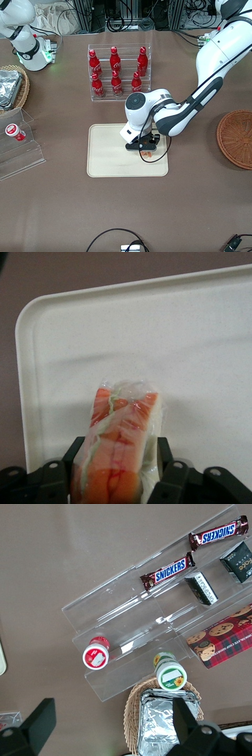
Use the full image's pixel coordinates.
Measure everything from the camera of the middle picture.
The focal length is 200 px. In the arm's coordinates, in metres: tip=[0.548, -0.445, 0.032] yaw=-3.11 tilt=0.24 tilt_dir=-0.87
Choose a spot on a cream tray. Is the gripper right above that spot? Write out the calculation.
Cream tray: pixel (231, 330)
Where the gripper would land: (122, 445)
Error right in the image ≈ 0.092 m
Error up in the image ≈ 0.095 m
Image right, in the arm's axes = (cos(yaw), sin(yaw)) = (cos(-3.11), sin(-3.11)) = (-1.000, -0.032)
Image up, in the arm's axes = (-sin(yaw), cos(yaw)) = (0.032, -1.000)
Move = error right × image right + error up × image up = 0.092 × (-1.000, -0.032) + 0.095 × (0.032, -1.000) = (-0.089, -0.098) m
Target = tip + move = (0.548, -0.445) + (-0.089, -0.098) = (0.459, -0.543) m
Distance to move = √((-0.089)² + (-0.098)²) = 0.132 m
Lined up (within 0.02 m)? 0.132 ≥ 0.02, so no
